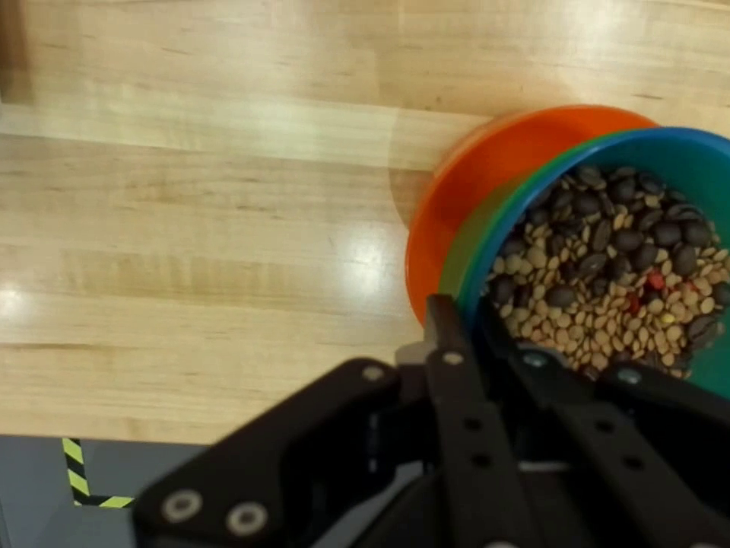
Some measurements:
> Is point x=694, y=516 out past 100 millimetres from the camera? Answer yes or no.
no
> So how far away from us is point x=27, y=392 in this picture? Measure in mm. Leave out the unit.
294
> what's the gap in depth from point x=644, y=450 to point x=565, y=303
Measure in mm. Leave out the unit.
113
